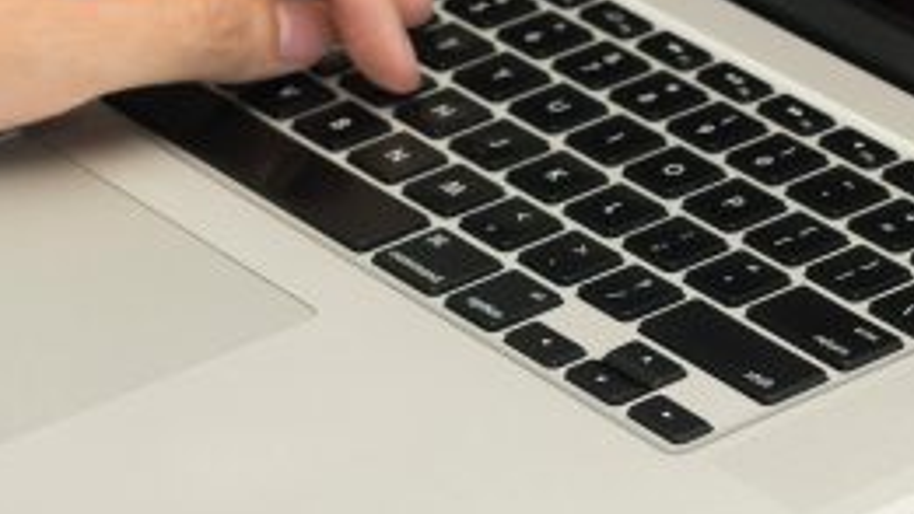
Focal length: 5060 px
(1) Distance of the spacebar key at x=271, y=166 from the lens?
(1) 55.8 centimetres
(2) 113.6 centimetres
Solution: (2)
(2) Distance of the laptop hinge from the lens?
(1) 118.7 centimetres
(2) 272.1 centimetres
(3) 179.8 centimetres
(4) 78.4 centimetres
Solution: (1)
(3) Distance of the laptop trackpad from the lens?
(1) 199.1 centimetres
(2) 109.6 centimetres
Solution: (2)
